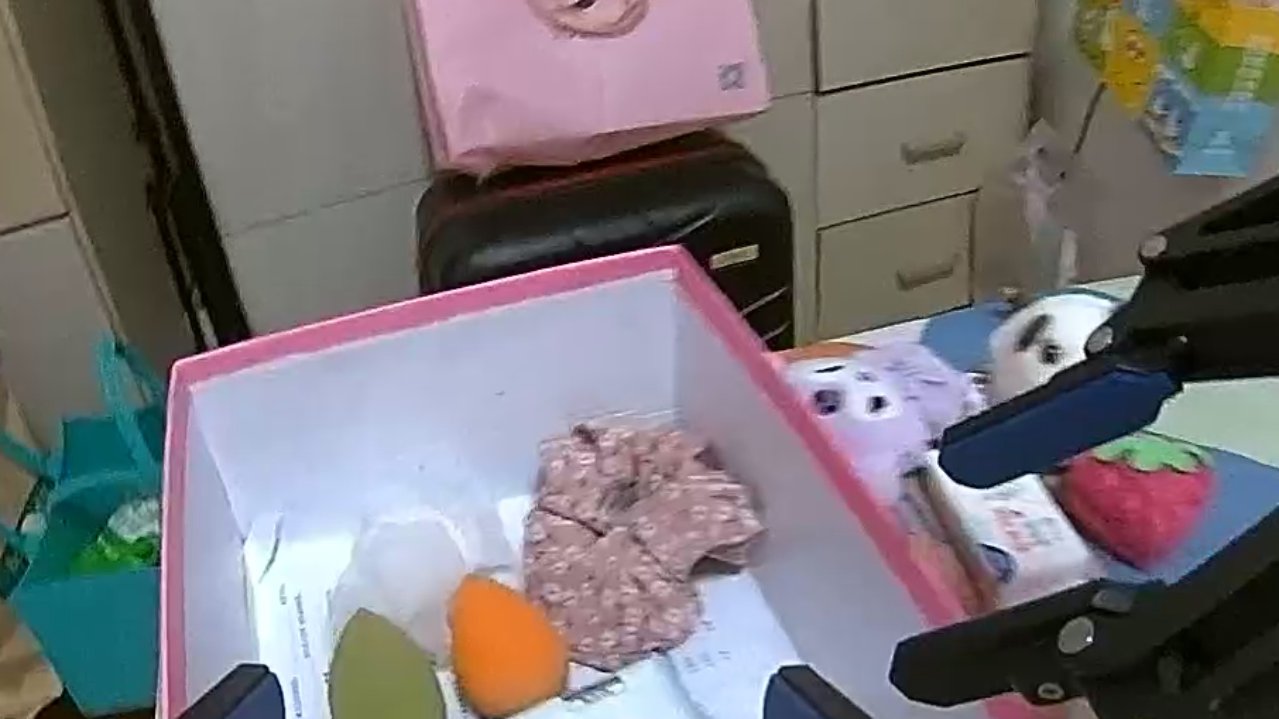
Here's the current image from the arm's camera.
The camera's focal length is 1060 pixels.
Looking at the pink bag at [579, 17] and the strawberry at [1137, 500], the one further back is the pink bag.
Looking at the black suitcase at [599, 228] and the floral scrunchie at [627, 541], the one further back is the black suitcase.
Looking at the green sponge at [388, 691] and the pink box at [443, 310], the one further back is the pink box.
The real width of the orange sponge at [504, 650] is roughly 3.7 cm.
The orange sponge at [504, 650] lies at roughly 35.1 cm from the camera.
